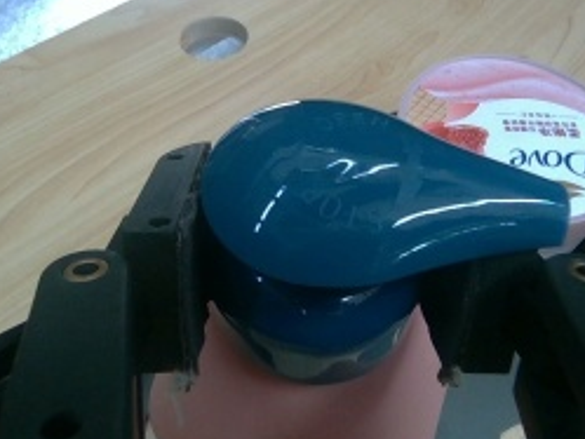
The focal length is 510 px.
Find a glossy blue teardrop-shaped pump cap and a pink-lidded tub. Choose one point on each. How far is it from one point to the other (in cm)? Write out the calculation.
Glossy blue teardrop-shaped pump cap: at (348, 203), depth: about 7.7 cm
Pink-lidded tub: at (494, 104), depth: about 22.2 cm
Offset across the image: about 9.5 cm
Depth offset = 22.2 - 7.7 = 14.5 cm
Distance = sqrt(offset across the image^2 + depth offset^2) = sqrt(9.5^2 + 14.5^2) = 17.3 cm
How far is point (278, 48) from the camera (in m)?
0.362
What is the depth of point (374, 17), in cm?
38.3
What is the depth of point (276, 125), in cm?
8.6
